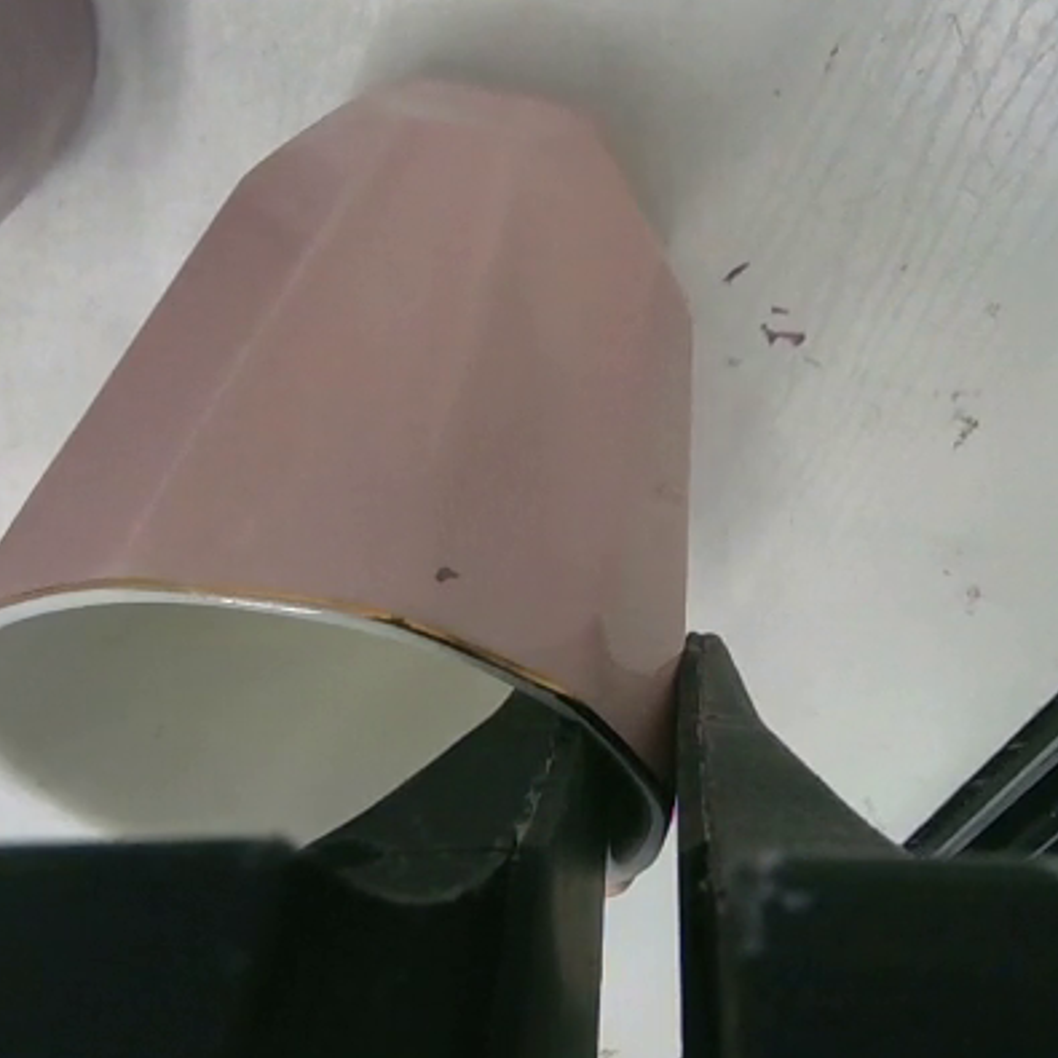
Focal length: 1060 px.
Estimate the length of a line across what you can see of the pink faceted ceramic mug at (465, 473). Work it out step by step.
Real size: about 7.2 cm
Endpoints: (70, 442), (684, 491)
Size in pixels = sqrt((684 - 70)^2 + (491 - 442)^2) = 616 px
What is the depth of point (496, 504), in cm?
10.6
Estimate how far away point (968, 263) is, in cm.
19.3
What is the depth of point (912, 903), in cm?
3.3
